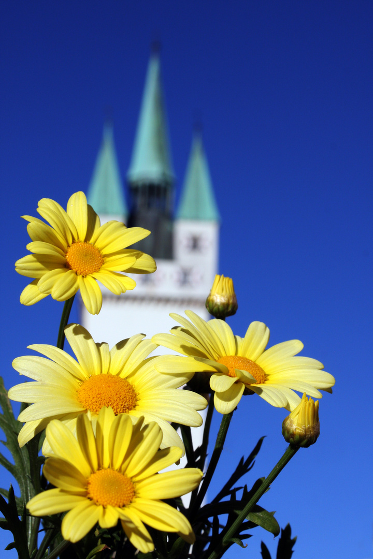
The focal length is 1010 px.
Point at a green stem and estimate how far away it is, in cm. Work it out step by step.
Position in the image: (203, 443)
Edge pixels: (191, 503), (212, 393)
Size in pixels = sqrt((212 - 191)^2 + (503 - 393)^2) = 112 px
True size: about 3.8 cm
Depth = focal length * true size / size in pixels = 1010 * 3.8 / 112 = 34.3 cm
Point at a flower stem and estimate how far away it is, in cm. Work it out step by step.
Position in the image: (213, 460)
Edge pixels: (194, 512), (231, 411)
Size in pixels = sqrt((231 - 194)^2 + (512 - 411)^2) = 108 px
True size: about 3.6 cm
Depth = focal length * true size / size in pixels = 1010 * 3.6 / 108 = 33.7 cm
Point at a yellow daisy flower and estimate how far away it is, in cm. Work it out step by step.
Position in the image: (105, 385)
Edge pixels: (13, 387), (205, 400)
Size in pixels = sqrt((205 - 13)^2 + (400 - 387)^2) = 192 px
True size: about 6.3 cm
Depth = focal length * true size / size in pixels = 1010 * 6.3 / 192 = 33.1 cm
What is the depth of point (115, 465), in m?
0.327
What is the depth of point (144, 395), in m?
0.333
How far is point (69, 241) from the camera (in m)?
0.338
